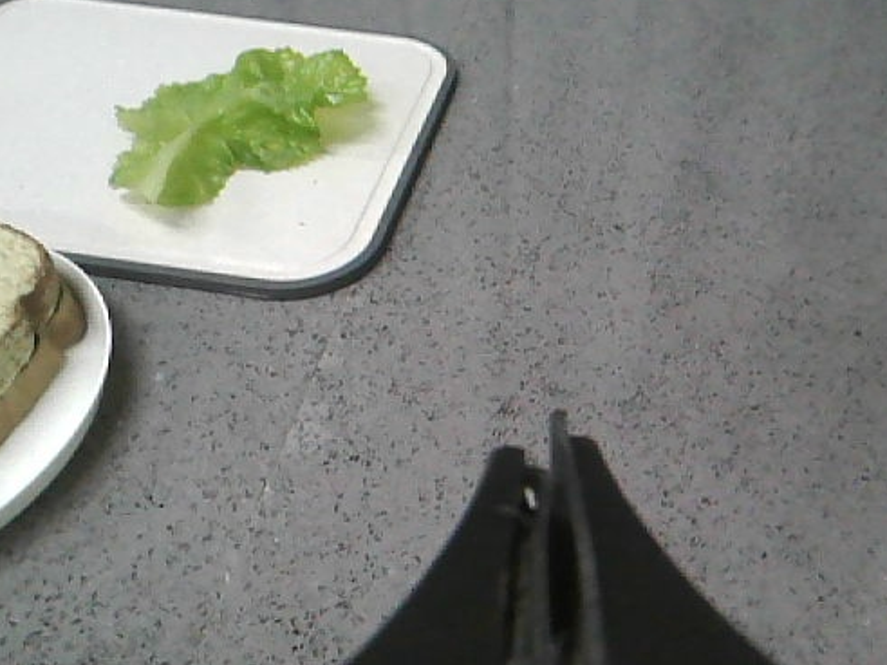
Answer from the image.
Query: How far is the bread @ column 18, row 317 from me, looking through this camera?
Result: Around 33.8 cm
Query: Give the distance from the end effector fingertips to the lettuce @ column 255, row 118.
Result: Around 40.3 cm
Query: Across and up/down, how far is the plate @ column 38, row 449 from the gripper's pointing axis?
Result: Left: 18.9 cm and down: 11.1 cm
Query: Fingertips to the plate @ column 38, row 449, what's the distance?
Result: Around 29.2 cm
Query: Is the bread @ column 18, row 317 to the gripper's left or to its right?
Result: Left
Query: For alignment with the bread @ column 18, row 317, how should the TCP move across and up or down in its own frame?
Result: Left: 19.7 cm and down: 6.4 cm
